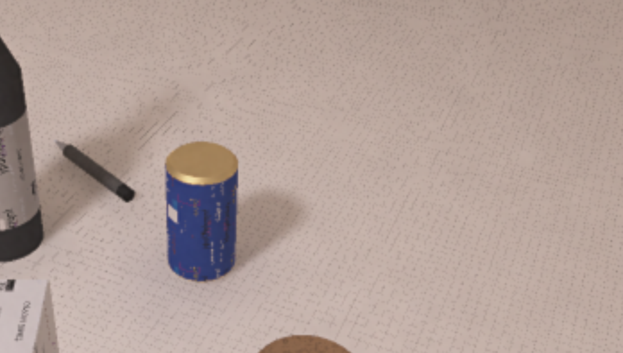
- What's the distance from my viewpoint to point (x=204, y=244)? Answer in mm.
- 800 mm
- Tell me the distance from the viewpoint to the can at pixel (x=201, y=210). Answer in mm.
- 777 mm
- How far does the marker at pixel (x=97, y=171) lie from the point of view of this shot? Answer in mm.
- 942 mm
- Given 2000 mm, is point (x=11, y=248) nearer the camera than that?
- Yes
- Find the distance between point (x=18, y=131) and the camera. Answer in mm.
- 770 mm
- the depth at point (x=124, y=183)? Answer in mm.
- 927 mm
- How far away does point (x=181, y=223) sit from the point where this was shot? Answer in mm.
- 790 mm
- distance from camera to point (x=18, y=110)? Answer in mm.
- 762 mm
